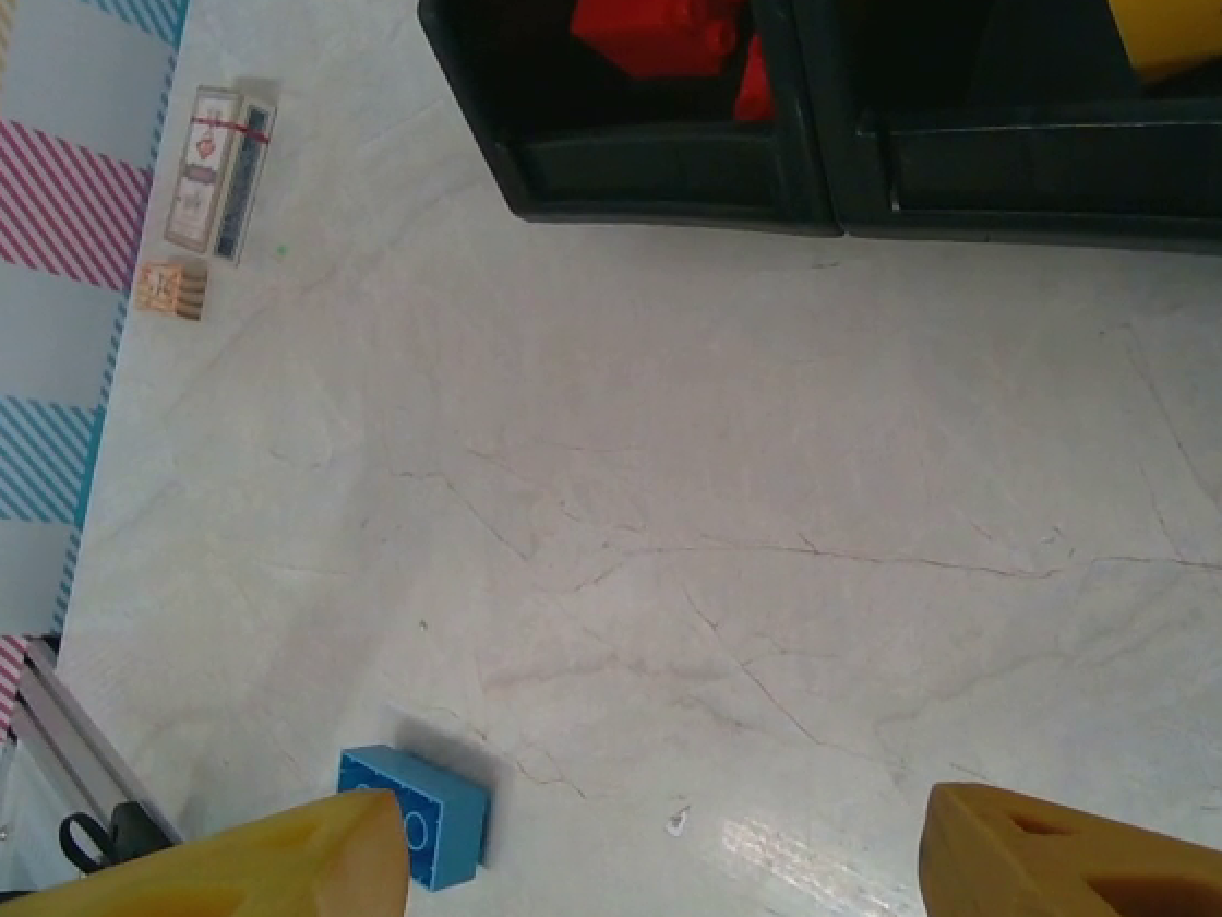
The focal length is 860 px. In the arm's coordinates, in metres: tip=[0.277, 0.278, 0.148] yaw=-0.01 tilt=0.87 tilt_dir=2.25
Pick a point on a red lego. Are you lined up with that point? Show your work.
Red lego: at (660, 29)
Where the gripper would land, going straight down: (1012, 736)
Offset right in the image ≈ -0.071 m
Offset up in the image ≈ 0.198 m
Image right, in the arm's axes = (cos(yaw), sin(yaw)) = (cos(-0.01), sin(-0.01)) = (1.000, -0.010)
Image up, in the arm's axes = (-sin(yaw), cos(yaw)) = (0.010, 1.000)
Move = offset right × image right + offset up × image up = -0.071 × (1.000, -0.010) + 0.198 × (0.010, 1.000) = (-0.069, 0.199) m
New position = tip + move = (0.277, 0.278) + (-0.069, 0.199) = (0.208, 0.477) m
Distance to move = √((-0.069)² + 0.199²) = 0.211 m
Lined up (within 0.02 m)? 0.211 ≥ 0.02, so no
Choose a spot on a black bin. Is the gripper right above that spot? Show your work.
Black bin: at (581, 143)
Where the gripper would land, going straight down: (1012, 736)
Offset right in the image ≈ -0.091 m
Offset up in the image ≈ 0.164 m
Image right, in the arm's axes = (cos(yaw), sin(yaw)) = (cos(-0.01), sin(-0.01)) = (1.000, -0.010)
Image up, in the arm's axes = (-sin(yaw), cos(yaw)) = (0.010, 1.000)
Move = offset right × image right + offset up × image up = -0.091 × (1.000, -0.010) + 0.164 × (0.010, 1.000) = (-0.089, 0.165) m
New position = tip + move = (0.277, 0.278) + (-0.089, 0.165) = (0.188, 0.443) m
Distance to move = √((-0.089)² + 0.165²) = 0.187 m
Lined up (within 0.02 m)? 0.187 ≥ 0.02, so no
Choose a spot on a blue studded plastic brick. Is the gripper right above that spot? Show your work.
Blue studded plastic brick: at (441, 804)
Where the gripper would land, going straight down: (1012, 736)
Offset right in the image ≈ -0.181 m
Offset up in the image ≈ -0.028 m
Image right, in the arm's axes = (cos(yaw), sin(yaw)) = (cos(-0.01), sin(-0.01)) = (1.000, -0.010)
Image up, in the arm's axes = (-sin(yaw), cos(yaw)) = (0.010, 1.000)
Move = offset right × image right + offset up × image up = -0.181 × (1.000, -0.010) + (-0.028) × (0.010, 1.000) = (-0.181, -0.026) m
New position = tip + move = (0.277, 0.278) + (-0.181, -0.026) = (0.096, 0.252) m
Distance to move = √((-0.181)² + (-0.026)²) = 0.183 m
Lined up (within 0.02 m)? 0.183 ≥ 0.02, so no
